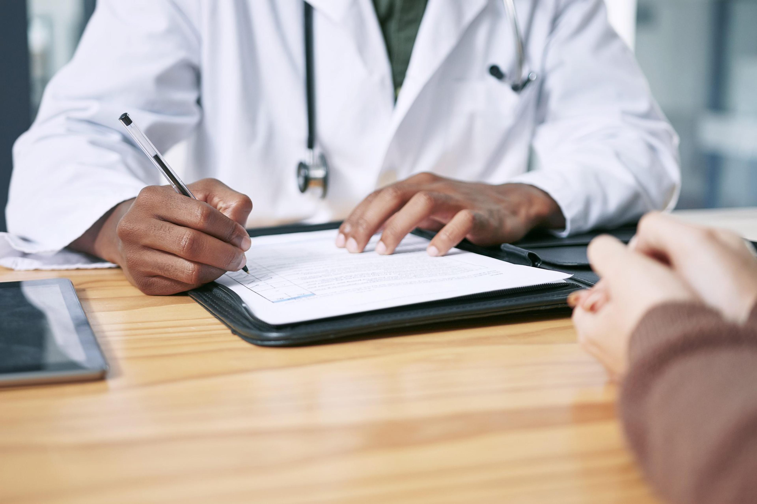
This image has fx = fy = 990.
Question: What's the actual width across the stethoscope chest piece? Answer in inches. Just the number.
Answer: 1.8

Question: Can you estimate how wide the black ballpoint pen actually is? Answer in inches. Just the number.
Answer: 0.4

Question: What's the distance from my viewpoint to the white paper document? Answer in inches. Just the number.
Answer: 29.1

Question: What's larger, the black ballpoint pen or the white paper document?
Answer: white paper document

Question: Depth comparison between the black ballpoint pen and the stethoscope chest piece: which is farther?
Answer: stethoscope chest piece

